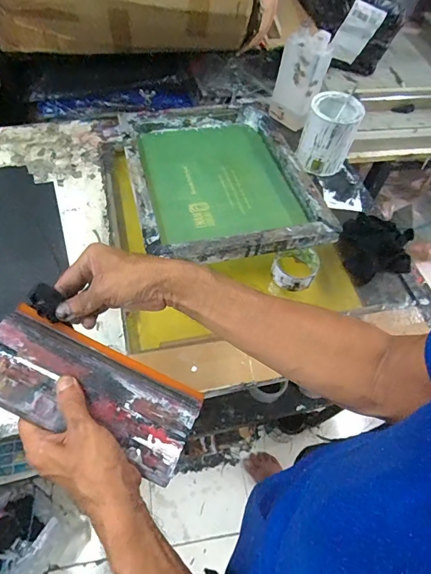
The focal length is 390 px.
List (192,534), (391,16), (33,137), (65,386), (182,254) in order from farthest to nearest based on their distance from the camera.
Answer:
(192,534) → (391,16) → (33,137) → (182,254) → (65,386)

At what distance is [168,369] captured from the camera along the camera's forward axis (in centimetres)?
63.9

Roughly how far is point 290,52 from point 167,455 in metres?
0.834

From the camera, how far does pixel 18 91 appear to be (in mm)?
1024

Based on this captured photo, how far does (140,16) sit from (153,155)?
28.3cm

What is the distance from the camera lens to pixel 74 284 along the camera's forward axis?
0.392 metres

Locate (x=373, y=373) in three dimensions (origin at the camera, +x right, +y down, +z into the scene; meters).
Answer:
(0.145, 0.079, 0.367)

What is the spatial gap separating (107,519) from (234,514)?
1.041 m

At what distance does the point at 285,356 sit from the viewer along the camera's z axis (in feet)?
1.258

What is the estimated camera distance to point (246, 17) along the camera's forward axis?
2.592 feet

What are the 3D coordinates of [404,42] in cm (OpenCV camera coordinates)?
(58.2, -75.7, 118.2)

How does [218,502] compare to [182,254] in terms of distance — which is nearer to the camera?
[182,254]

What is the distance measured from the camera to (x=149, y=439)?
0.382m

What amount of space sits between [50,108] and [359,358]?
1104 millimetres

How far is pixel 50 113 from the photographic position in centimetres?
109.0

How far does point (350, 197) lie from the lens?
848mm

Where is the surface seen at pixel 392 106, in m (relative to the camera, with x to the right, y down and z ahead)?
(0.457, -0.467, 0.997)

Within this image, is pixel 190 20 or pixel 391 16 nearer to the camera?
pixel 190 20

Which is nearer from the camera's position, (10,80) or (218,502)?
(10,80)

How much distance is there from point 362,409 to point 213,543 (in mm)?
1023

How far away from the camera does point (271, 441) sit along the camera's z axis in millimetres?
1309

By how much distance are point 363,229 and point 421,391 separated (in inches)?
19.23

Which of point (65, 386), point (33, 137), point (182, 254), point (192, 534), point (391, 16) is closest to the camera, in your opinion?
point (65, 386)
